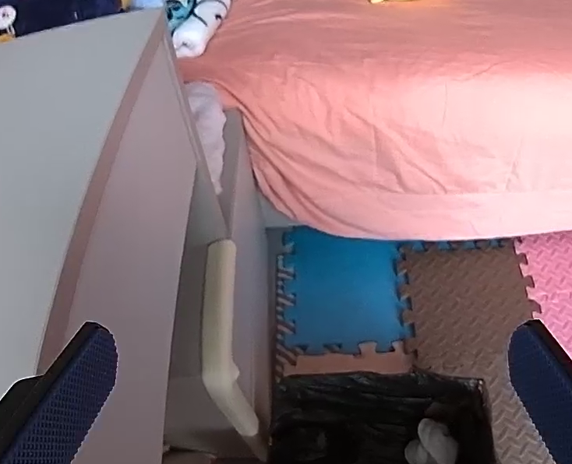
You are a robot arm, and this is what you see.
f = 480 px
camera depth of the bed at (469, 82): 746 mm.
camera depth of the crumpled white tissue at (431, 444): 726 mm.
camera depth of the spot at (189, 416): 614 mm.
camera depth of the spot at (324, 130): 811 mm.
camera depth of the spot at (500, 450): 760 mm.
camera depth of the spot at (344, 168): 868 mm.
